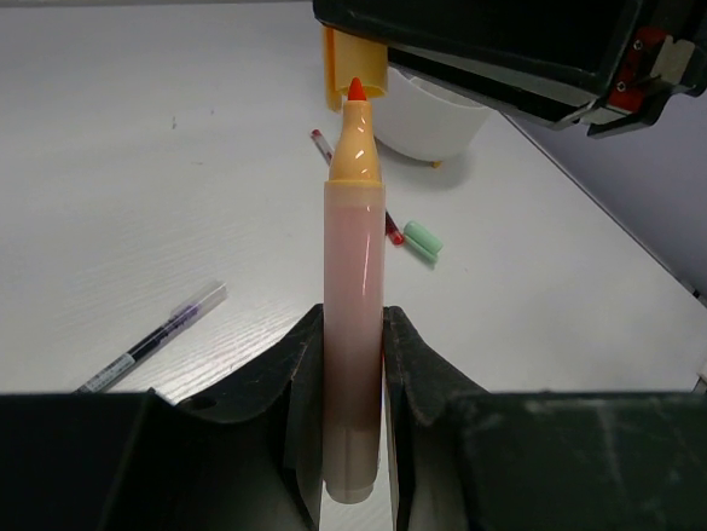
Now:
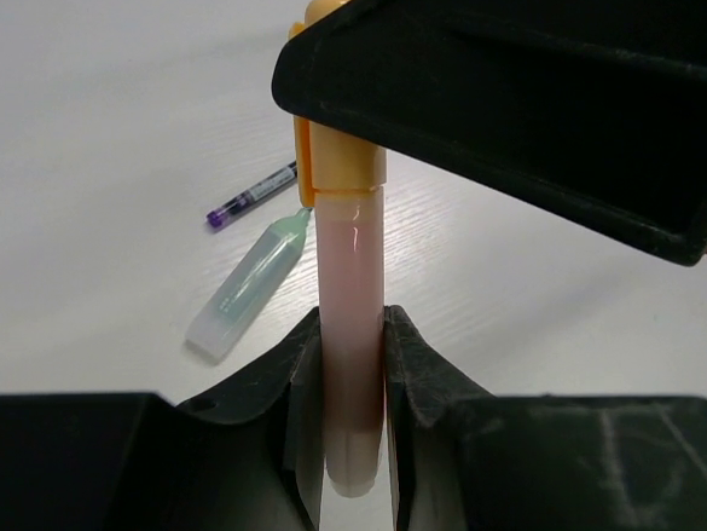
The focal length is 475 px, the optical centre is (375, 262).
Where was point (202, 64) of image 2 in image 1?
[31, 258]
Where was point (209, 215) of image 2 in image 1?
hidden
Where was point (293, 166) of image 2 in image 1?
[132, 351]
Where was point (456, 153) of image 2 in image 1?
moved
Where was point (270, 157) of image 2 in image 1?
[108, 344]
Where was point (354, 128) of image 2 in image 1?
moved
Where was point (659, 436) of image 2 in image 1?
on the gripper
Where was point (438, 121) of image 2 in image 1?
moved
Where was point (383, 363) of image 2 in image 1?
on the gripper
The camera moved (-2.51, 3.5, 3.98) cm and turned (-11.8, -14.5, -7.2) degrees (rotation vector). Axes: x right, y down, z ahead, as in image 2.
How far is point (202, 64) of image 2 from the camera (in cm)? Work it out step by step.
Same point in image 1: (31, 258)
Lens distortion: small
Without the rotation = (31, 258) rotated by (11.8, 14.5, 7.2) degrees = (190, 133)
Parallax in y = 133 − 64 = 69 px
Pixels from centre = 133 − 262 = -129 px
Depth = (focal length × move down − pixels from centre × move ahead) ÷ parallax = (475 × 3.5 − (-129) × 3.98) ÷ 69 = (1662.5 − (-513.42)) ÷ 69 = 2175.92 ÷ 69 = 31.5 cm
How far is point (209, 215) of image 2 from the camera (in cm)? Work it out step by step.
Same point in image 1: hidden, so can't triangulate
Depth by eye ≈ 26.6 cm
